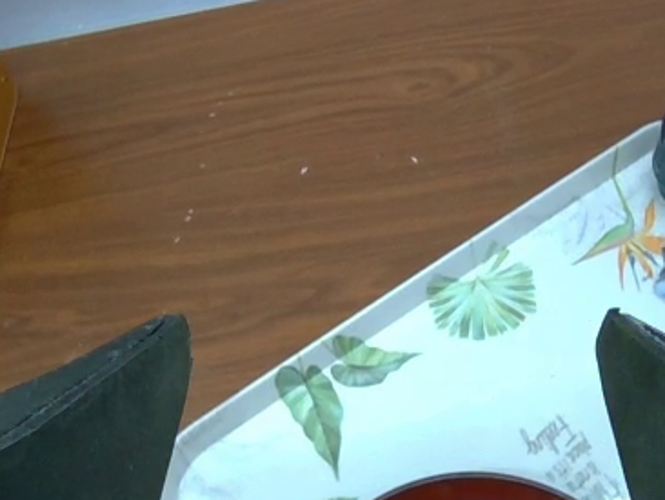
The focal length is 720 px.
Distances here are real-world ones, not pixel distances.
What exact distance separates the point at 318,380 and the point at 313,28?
343mm

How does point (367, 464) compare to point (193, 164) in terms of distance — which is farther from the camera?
point (193, 164)

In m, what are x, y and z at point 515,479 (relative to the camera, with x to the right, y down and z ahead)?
(0.095, 0.120, 0.366)

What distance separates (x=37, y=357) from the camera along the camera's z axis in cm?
51.4

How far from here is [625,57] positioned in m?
0.55

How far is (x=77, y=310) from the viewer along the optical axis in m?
0.53

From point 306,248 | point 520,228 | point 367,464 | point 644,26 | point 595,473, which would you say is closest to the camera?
point 595,473

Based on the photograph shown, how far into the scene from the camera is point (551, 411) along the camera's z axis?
1.321 feet

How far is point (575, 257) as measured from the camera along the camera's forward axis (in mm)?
453

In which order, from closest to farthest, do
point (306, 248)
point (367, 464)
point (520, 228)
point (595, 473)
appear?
point (595, 473), point (367, 464), point (520, 228), point (306, 248)

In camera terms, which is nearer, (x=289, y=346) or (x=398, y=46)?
(x=289, y=346)

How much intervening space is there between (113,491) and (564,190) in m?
0.41

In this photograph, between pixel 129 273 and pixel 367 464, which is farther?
pixel 129 273

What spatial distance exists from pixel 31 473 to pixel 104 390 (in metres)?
0.02

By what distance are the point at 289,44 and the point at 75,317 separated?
29.5 centimetres

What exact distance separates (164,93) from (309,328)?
0.28 meters

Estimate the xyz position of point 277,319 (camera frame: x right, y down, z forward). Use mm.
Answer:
(-36, 46, 486)

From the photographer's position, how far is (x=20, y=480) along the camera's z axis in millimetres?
89

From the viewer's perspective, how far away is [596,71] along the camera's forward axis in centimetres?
54.5

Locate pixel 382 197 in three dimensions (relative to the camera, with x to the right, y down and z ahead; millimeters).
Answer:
(37, -39, 523)

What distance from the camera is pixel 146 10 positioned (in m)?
0.73

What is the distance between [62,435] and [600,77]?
20.86 inches

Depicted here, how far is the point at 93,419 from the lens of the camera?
0.11 meters
